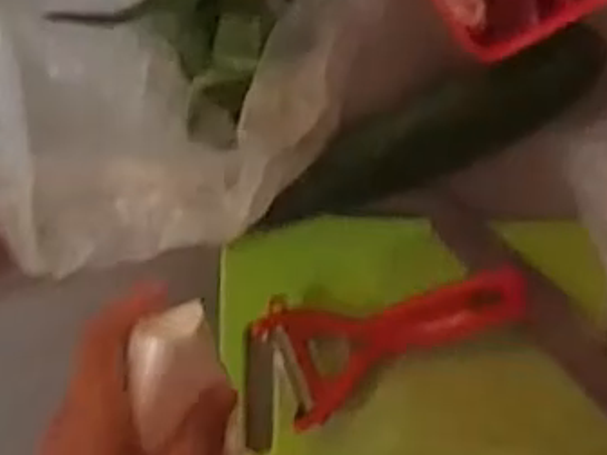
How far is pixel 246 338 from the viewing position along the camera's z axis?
0.58 metres

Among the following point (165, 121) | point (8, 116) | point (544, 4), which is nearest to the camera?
point (544, 4)

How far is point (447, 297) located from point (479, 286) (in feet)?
0.06

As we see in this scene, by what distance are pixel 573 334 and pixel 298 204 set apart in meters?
0.18

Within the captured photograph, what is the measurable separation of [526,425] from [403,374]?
0.241 feet

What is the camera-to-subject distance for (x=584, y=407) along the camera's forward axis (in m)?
0.56

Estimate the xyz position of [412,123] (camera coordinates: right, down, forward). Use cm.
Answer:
(5.6, -5.3, 51.8)

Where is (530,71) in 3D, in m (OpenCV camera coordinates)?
(0.117, -0.080, 0.513)

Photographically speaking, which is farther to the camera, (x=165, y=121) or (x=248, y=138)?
(x=165, y=121)

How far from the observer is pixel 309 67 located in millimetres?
494

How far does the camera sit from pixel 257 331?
564mm

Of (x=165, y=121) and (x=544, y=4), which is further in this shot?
(x=165, y=121)

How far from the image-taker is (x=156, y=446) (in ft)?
1.46

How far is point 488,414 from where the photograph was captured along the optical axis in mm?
568

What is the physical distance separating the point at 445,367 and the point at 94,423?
219 mm

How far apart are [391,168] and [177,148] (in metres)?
0.11

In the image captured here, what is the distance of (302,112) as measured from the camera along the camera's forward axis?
486 mm

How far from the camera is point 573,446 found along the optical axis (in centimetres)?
55.3

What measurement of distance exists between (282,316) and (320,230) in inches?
2.06

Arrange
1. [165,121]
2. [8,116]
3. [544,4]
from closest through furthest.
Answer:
1. [544,4]
2. [8,116]
3. [165,121]

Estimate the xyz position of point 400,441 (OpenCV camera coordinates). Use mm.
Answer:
(55, 120, 581)

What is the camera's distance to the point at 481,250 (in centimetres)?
54.7

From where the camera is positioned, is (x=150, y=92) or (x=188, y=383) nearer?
(x=188, y=383)
